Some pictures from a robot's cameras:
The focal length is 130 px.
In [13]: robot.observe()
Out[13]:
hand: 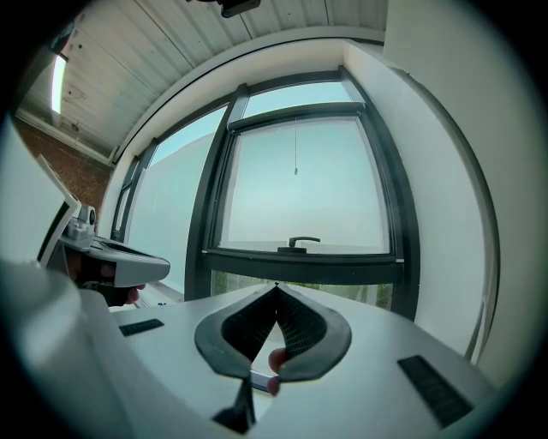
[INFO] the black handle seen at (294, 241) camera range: 51 centimeters
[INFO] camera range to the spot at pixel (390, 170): 40 centimeters
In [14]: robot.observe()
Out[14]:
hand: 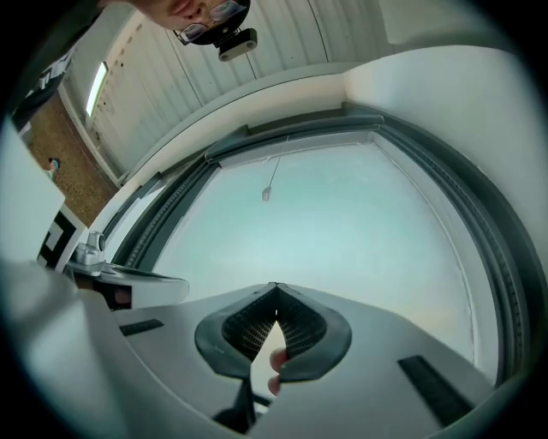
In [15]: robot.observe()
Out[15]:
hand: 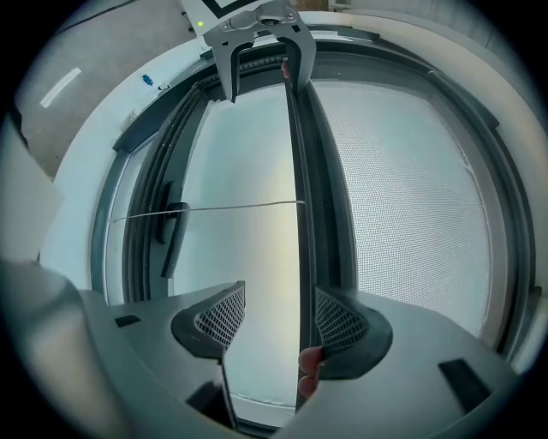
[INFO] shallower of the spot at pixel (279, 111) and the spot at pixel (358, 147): The spot at pixel (358, 147)
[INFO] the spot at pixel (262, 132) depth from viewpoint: 23 centimeters
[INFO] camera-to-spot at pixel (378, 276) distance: 14 centimeters
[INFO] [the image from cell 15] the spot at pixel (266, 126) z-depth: 23 centimeters
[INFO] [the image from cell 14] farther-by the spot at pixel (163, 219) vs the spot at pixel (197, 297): 15 centimeters
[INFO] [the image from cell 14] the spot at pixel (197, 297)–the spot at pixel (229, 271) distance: 9 centimeters
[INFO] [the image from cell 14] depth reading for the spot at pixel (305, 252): 22 centimeters
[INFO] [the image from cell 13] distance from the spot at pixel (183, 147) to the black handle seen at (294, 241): 139 centimeters
